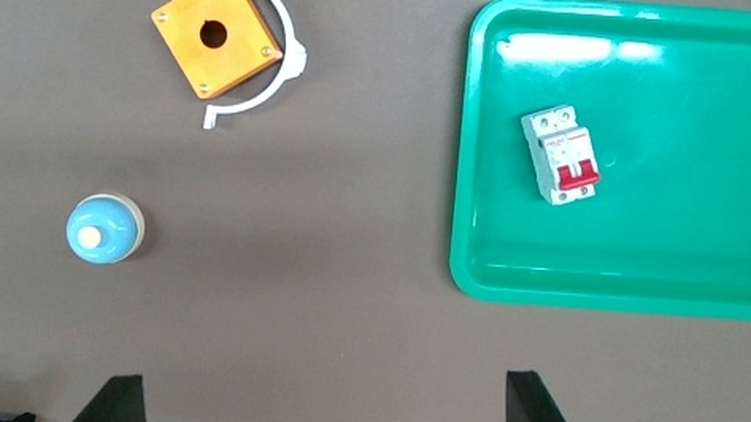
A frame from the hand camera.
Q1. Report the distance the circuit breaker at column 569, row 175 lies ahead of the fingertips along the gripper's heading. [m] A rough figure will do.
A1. About 0.32 meters along the axis.

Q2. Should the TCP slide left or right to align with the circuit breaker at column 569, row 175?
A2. Pretty sure it's right.

